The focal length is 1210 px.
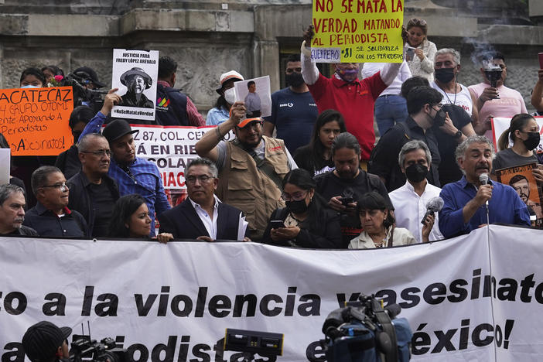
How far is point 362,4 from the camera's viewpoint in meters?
10.8

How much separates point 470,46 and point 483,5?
701 mm

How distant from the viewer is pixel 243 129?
9867mm

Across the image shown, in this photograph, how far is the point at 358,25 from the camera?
1078 centimetres

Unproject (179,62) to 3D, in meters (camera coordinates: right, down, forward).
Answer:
(-1.10, -1.42, 14.44)

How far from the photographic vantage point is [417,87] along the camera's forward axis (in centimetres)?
1079

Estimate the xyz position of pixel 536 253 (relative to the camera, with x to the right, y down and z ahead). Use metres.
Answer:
(1.80, 0.49, 8.20)

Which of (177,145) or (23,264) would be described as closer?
(23,264)

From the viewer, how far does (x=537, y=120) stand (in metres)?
11.8

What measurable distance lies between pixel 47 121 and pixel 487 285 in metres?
5.05

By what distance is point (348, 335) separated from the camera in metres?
5.96

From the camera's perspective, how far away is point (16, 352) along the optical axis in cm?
775

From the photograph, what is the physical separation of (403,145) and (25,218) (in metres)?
3.14

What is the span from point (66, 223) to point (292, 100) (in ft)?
11.1

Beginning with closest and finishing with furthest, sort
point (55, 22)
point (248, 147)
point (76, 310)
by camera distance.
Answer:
point (76, 310) → point (248, 147) → point (55, 22)

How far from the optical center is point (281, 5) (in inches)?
585

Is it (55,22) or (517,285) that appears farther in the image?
(55,22)

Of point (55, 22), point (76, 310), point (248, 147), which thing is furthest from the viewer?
point (55, 22)

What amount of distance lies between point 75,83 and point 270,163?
2.91m

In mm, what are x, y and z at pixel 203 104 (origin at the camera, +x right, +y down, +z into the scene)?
(-808, -910, 14406)

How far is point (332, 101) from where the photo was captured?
1105 cm

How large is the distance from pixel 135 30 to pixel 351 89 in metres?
4.07

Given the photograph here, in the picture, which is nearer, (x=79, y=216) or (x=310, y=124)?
(x=79, y=216)
